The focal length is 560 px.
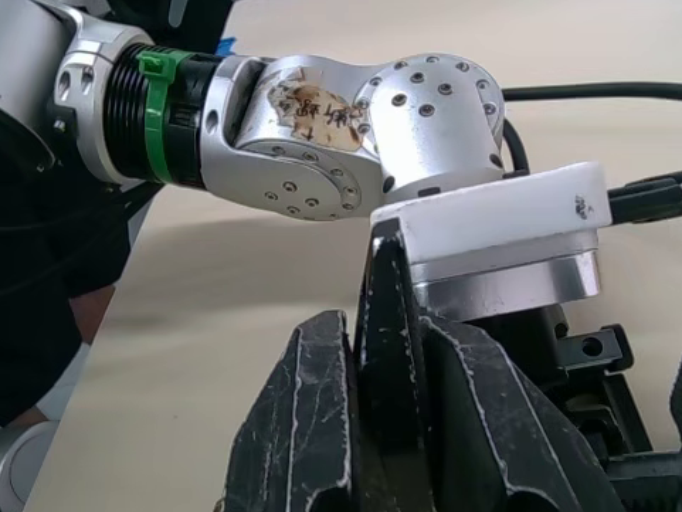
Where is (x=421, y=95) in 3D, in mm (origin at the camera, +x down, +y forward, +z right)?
(-56, 196, 29)

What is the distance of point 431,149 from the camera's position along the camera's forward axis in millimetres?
185

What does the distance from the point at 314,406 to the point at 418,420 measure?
1.7 cm

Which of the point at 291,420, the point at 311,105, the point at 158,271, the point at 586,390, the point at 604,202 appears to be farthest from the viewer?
the point at 158,271

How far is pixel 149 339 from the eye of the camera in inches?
10.07

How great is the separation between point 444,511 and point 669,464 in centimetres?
6.5

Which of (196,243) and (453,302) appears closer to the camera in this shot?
(453,302)

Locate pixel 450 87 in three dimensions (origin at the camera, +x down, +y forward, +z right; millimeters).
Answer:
(-58, 195, 38)

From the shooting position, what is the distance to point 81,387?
24.1 centimetres

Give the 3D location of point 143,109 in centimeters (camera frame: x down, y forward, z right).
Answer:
(-5.8, 22.4, -7.8)

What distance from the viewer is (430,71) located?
0.655 ft

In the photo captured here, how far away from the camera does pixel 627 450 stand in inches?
5.16

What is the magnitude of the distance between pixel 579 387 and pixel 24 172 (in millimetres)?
229

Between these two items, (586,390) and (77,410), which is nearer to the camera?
(586,390)

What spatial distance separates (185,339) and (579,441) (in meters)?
0.213

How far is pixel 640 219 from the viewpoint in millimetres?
116

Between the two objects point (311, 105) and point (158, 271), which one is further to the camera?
point (158, 271)

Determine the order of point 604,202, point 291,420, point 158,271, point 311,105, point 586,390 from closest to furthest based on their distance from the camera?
point 291,420 → point 604,202 → point 586,390 → point 311,105 → point 158,271

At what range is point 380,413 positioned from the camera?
0.251 ft

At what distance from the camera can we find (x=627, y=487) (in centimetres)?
11.2

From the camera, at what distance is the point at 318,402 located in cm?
6.7

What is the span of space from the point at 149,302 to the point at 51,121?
93 mm
